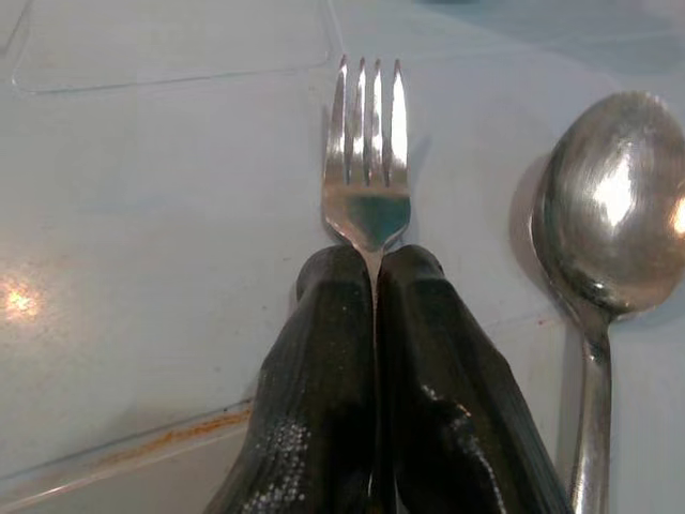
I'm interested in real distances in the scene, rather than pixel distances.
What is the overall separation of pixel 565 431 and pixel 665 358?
0.035 m

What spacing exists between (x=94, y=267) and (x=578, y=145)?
13.1 centimetres

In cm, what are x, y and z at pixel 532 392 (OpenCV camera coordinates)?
(4.3, 3.2, 9.7)

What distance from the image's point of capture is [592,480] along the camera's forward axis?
0.085m

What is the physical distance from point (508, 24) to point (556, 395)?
0.141m

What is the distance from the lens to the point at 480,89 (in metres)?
0.147

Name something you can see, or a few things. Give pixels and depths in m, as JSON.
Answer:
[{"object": "polished spoon", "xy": [610, 205], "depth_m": 0.110}, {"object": "steel fork", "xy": [366, 150], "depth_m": 0.126}]

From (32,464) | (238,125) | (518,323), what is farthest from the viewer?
(238,125)

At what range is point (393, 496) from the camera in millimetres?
71

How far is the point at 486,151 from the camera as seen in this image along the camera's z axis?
133 millimetres

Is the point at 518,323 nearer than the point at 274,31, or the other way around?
the point at 518,323

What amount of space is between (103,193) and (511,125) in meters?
0.123

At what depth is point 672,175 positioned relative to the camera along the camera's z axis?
0.361 ft

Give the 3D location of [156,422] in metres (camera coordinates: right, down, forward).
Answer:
(-0.038, 0.035, 0.088)

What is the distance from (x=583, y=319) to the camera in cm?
10.7

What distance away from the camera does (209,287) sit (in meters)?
0.104

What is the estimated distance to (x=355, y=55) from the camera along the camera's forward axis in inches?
5.88

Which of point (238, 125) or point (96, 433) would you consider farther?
point (238, 125)
